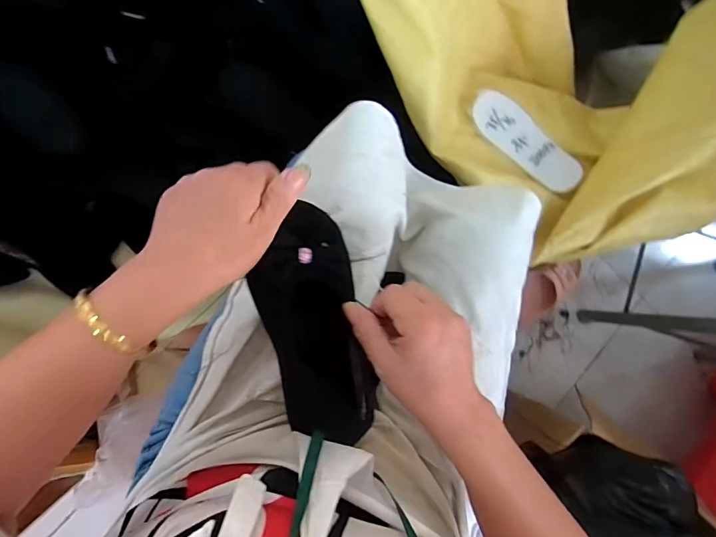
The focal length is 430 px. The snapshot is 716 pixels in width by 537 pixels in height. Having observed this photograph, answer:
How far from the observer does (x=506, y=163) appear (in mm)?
658

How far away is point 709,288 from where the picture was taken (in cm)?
106.8

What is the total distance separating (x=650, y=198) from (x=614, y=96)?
0.435m

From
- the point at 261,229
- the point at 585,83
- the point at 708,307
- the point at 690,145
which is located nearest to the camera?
the point at 261,229

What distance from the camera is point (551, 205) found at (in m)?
0.647

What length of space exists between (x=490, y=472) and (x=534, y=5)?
2.382ft

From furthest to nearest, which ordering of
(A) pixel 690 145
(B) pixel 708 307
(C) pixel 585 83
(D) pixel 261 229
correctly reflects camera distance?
(B) pixel 708 307
(C) pixel 585 83
(A) pixel 690 145
(D) pixel 261 229

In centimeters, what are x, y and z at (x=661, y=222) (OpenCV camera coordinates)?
(40.6, -6.1, 58.0)

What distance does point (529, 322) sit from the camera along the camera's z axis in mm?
949

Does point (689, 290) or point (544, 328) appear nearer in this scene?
point (544, 328)

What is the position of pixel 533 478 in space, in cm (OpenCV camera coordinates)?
(14.0, 16.8, 34.7)

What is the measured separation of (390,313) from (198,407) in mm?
222

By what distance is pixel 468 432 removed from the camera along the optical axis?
325mm

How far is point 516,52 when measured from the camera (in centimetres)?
75.7

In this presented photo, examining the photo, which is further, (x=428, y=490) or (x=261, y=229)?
(x=428, y=490)

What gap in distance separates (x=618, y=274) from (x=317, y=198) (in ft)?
2.750

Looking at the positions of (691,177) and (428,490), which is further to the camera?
(691,177)

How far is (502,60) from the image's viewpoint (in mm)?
756

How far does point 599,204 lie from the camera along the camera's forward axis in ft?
1.968

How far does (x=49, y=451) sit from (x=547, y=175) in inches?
26.29

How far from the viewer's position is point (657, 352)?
3.459 feet

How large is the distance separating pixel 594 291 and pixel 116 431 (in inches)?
38.65

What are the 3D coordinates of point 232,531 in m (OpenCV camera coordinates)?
(-0.066, 0.138, 0.228)
